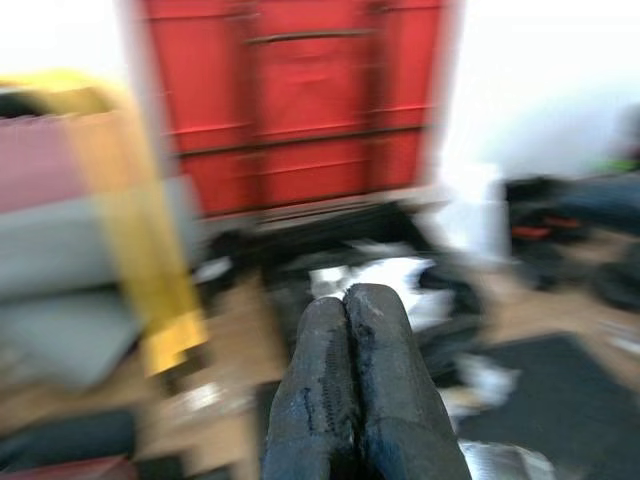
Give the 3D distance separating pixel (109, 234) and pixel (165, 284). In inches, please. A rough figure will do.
It comes to 7 inches.
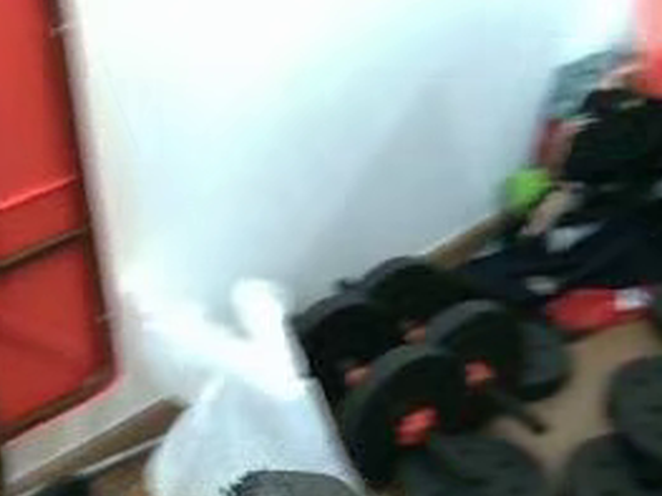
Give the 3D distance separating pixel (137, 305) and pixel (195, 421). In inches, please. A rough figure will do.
It comes to 7 inches.
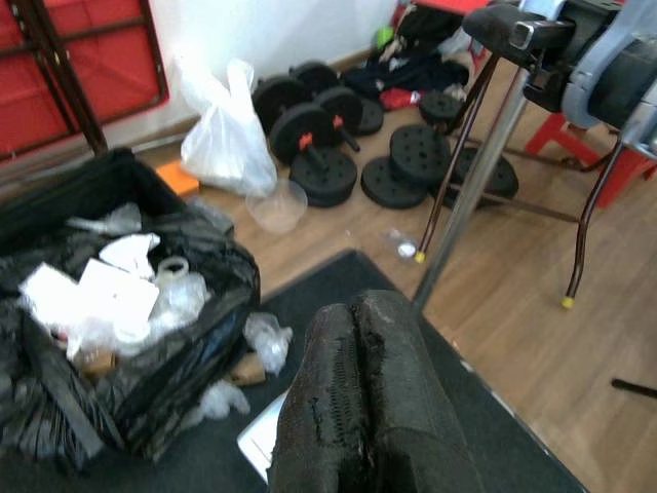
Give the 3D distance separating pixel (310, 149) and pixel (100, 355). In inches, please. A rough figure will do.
It comes to 28 inches.
